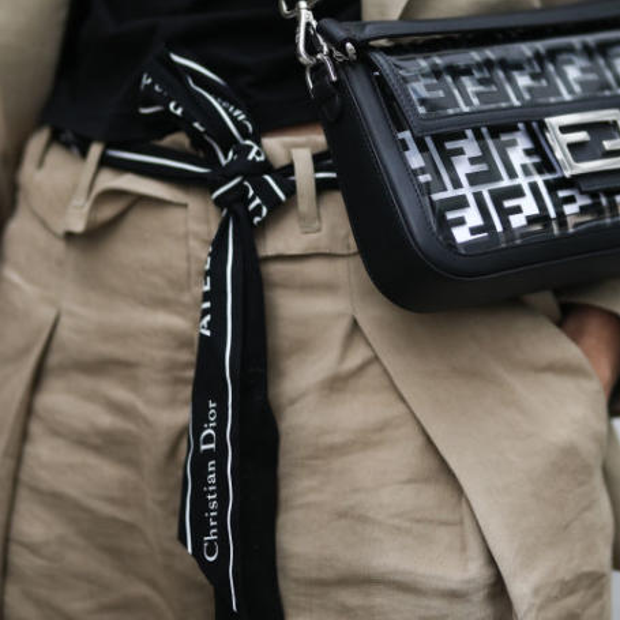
Operator: Compute the depth of the belt loop at pixel (83,190) in camera coordinates. Measure in inches.
Robot: I'd estimate 44.9 inches.
Operator: What's the depth to the bag flap (inches)?
Robot: Looks like 42.9 inches.
Operator: Depth estimate for the metal buckle hardware at pixel (310,34), please. Measure in inches.
Robot: That's 41.1 inches.
Operator: Looking at this photo, what's the depth of the point at (518,48) (inches)?
Robot: The depth is 43.0 inches.
Operator: I need to know if the point at (273,401) is closer than 50 inches to the camera. Answer yes or no.
Robot: yes
Operator: What distance is the point at (260,66) from the camera at (inches)?
Robot: I'd estimate 43.4 inches.
Operator: Tell me if the point at (262,220) is nearer to the camera than 30 inches. Answer yes or no.
Robot: no
